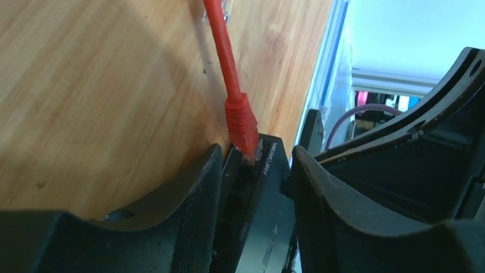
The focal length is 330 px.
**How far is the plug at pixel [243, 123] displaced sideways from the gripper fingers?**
0.005 m left to line up with the plug at pixel [243, 123].

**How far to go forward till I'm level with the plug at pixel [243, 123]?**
Around 0.006 m forward.

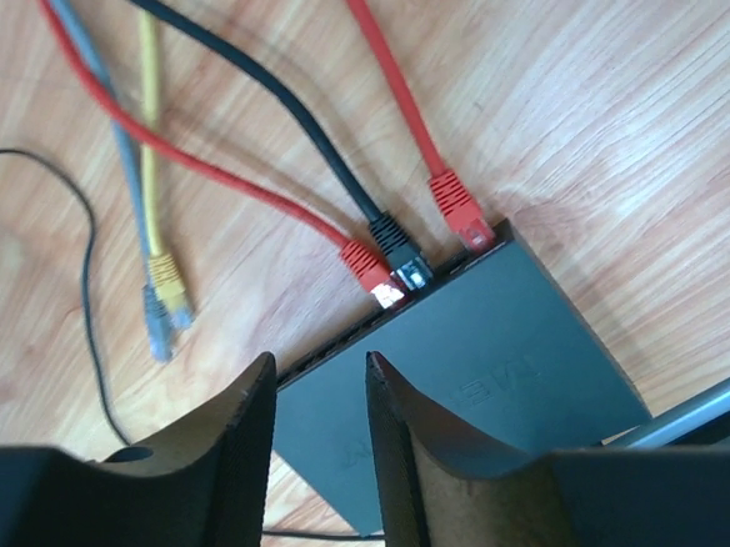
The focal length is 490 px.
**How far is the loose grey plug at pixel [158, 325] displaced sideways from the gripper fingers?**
0.085 m left to line up with the loose grey plug at pixel [158, 325].

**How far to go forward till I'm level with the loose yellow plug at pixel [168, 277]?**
Around 0.080 m forward.

